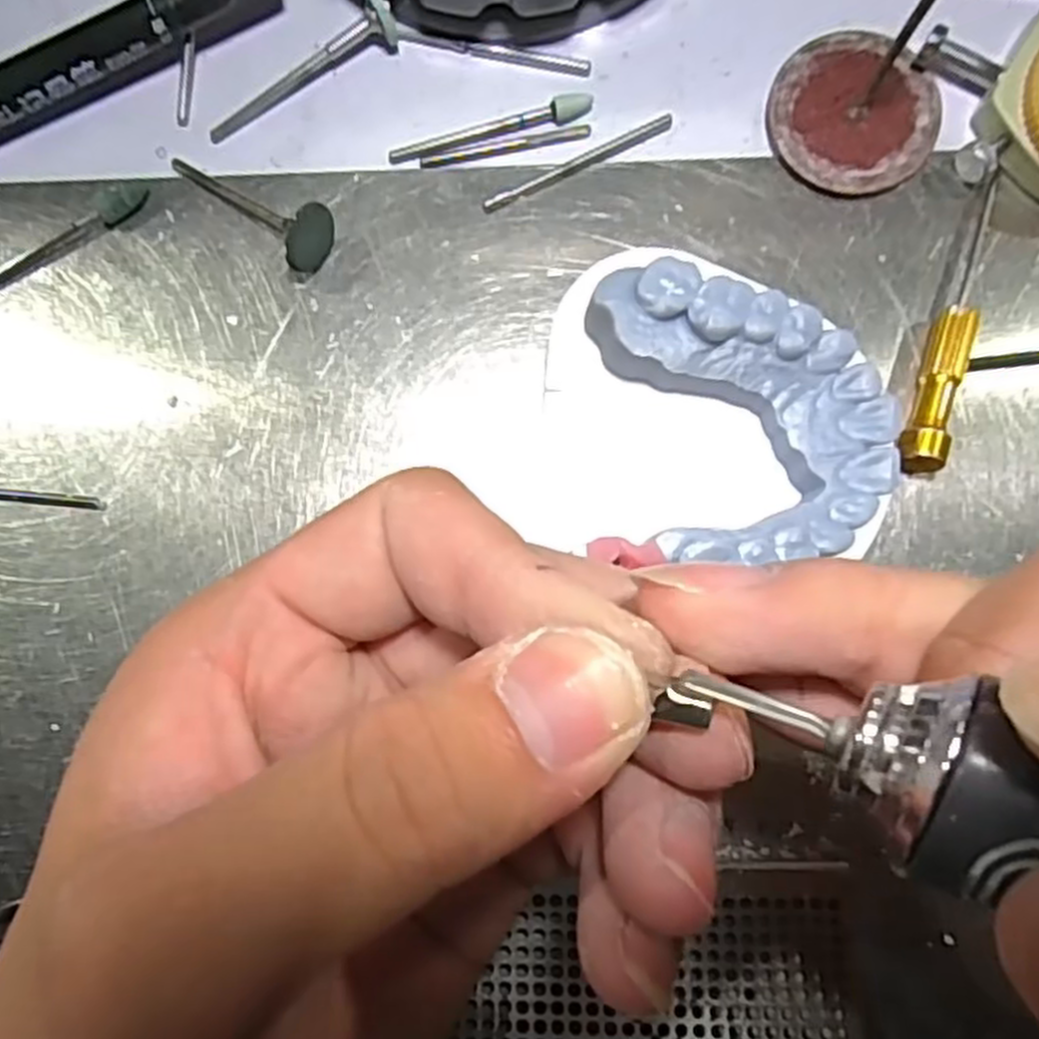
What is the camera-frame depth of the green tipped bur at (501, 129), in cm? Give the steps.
Edge pixels: (395, 165), (593, 99)
Actual span across the view ≈ 4.5 cm
Span in pixels = √((593 - 395)² + (165 - 99)²) = 209 px
Focal length ≈ 790 px
Distance = focal length · actual span / span in pixels = 790 · 4.5 / 209 = 17.0 cm
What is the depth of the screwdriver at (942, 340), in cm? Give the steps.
Edge pixels: (993, 166), (916, 477)
Actual span across the view ≈ 6.5 cm
Span in pixels = √((993 - 916)² + (477 - 166)²) = 320 px
Distance = focal length · actual span / span in pixels = 790 · 6.5 / 320 = 16.0 cm
